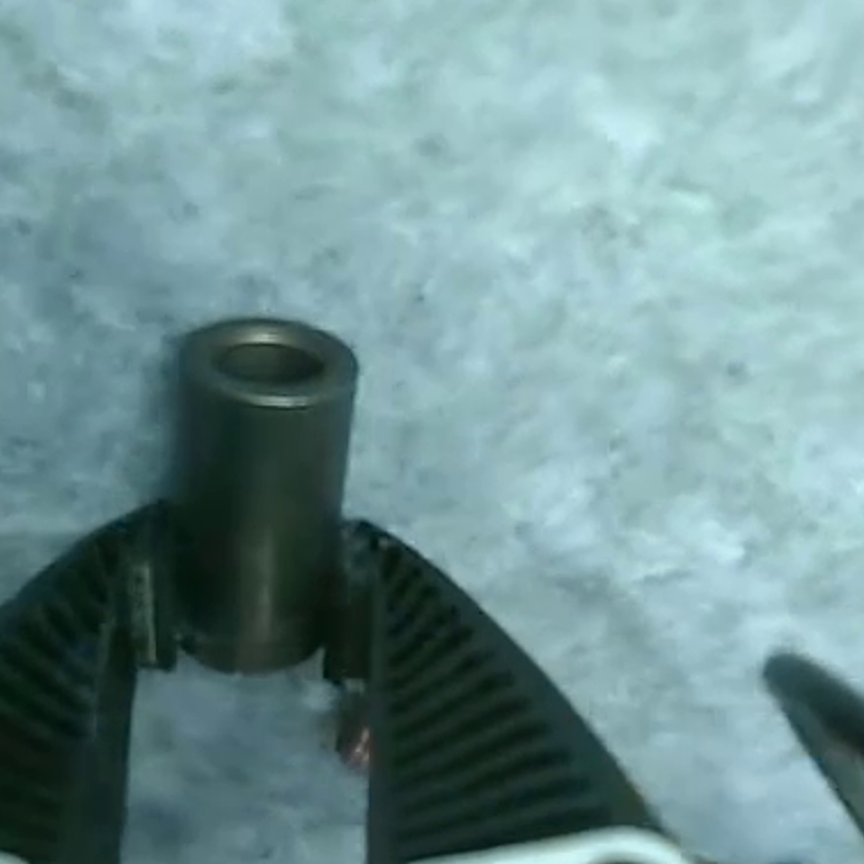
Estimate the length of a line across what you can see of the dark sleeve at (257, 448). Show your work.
Real span ~ 3.8 cm
Edge pixels: (235, 669), (271, 318)
Span in the image = sqrt((271 - 235)**2 + (669 - 318)**2) = 353 px
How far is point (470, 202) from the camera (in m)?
0.102
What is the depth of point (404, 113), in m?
0.099
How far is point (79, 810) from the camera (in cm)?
8.0
